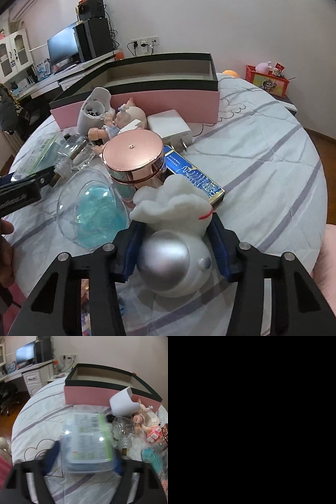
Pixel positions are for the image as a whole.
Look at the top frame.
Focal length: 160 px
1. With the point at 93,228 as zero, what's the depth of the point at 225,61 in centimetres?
92.9 centimetres
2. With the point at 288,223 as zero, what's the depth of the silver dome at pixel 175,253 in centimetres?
-2.5 centimetres
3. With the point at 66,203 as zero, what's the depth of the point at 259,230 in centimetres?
-3.6 centimetres
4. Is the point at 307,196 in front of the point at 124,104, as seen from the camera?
yes
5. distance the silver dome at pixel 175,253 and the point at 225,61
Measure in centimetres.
143.1 centimetres
